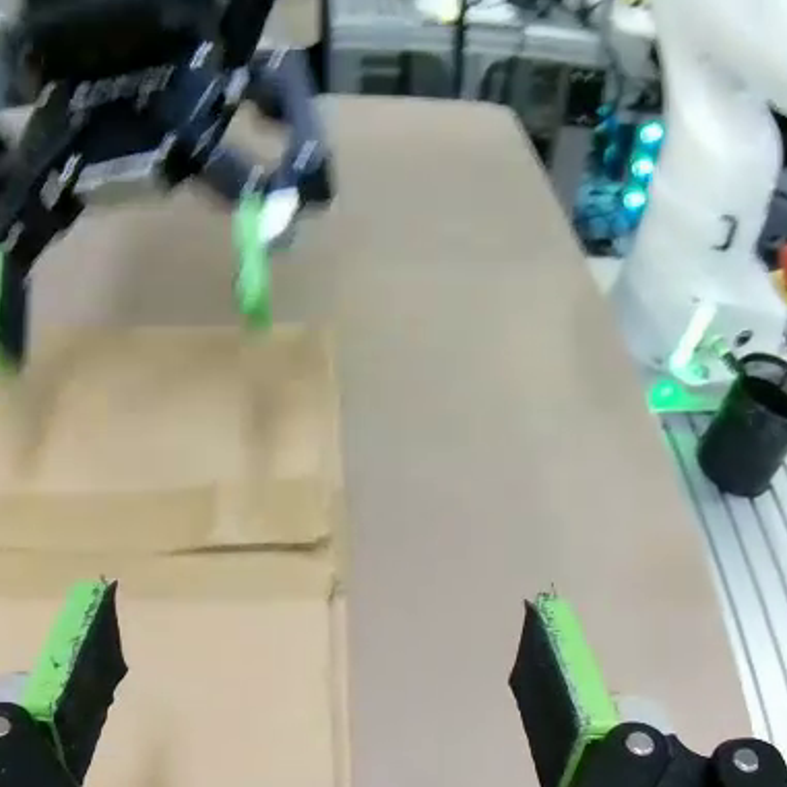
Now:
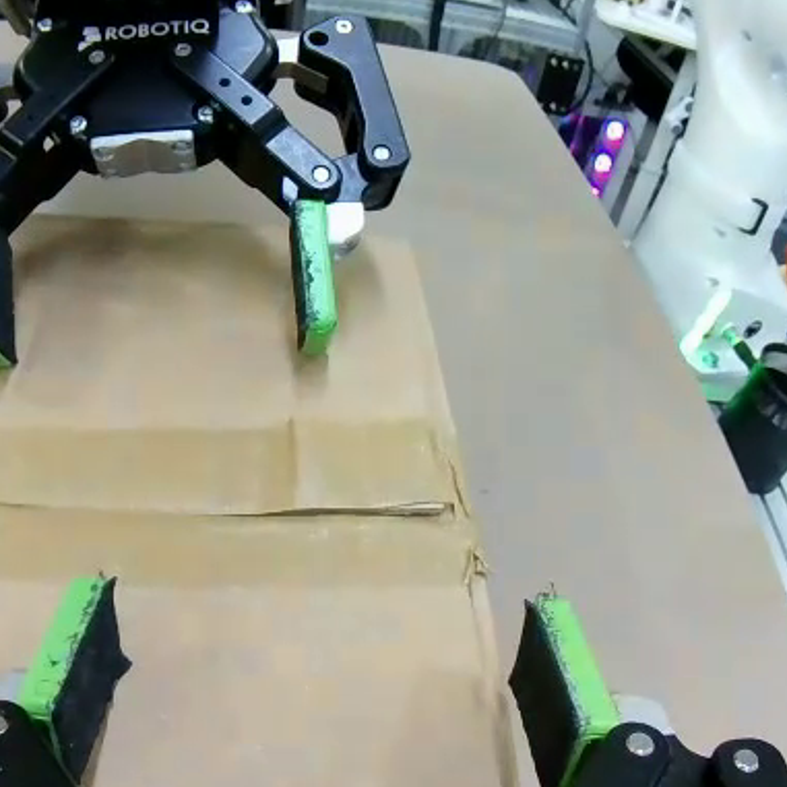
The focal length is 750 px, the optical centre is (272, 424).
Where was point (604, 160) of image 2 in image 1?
[644, 162]
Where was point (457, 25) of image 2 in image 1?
[480, 49]
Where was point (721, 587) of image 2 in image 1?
[643, 594]
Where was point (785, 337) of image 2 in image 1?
[780, 341]
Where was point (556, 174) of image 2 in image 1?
[532, 213]
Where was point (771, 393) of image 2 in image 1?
[749, 403]
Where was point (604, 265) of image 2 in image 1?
[567, 299]
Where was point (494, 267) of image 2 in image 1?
[458, 313]
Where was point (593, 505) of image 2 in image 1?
[523, 525]
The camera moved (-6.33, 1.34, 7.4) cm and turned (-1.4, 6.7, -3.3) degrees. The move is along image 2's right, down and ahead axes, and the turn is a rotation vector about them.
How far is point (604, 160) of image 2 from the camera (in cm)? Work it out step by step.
In image 1: (644, 162)
Lens distortion: too large to triangulate
Depth ≈ 188.9 cm
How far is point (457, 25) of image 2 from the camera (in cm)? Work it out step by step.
In image 1: (480, 49)
Lens distortion: too large to triangulate
Depth ≈ 134.1 cm
